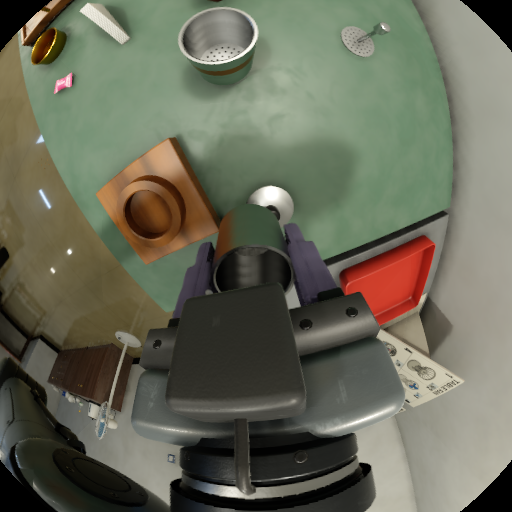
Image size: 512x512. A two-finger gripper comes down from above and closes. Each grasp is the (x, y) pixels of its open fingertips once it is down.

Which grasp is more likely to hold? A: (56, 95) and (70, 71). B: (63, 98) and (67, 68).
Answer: B

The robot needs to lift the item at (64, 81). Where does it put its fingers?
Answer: [[63, 96], [66, 71]]

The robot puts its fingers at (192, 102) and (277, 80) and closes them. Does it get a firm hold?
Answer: No

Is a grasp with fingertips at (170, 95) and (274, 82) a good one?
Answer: No

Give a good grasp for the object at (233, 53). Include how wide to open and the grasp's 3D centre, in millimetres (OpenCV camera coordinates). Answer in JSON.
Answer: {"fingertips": [[175, 61], [267, 41]], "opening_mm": 78, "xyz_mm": [-29, -170, 95]}

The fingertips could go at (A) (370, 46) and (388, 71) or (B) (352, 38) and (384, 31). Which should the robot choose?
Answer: B

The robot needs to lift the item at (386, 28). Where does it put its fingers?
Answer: [[360, 22], [380, 46]]

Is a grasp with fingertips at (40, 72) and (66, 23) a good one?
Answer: Yes

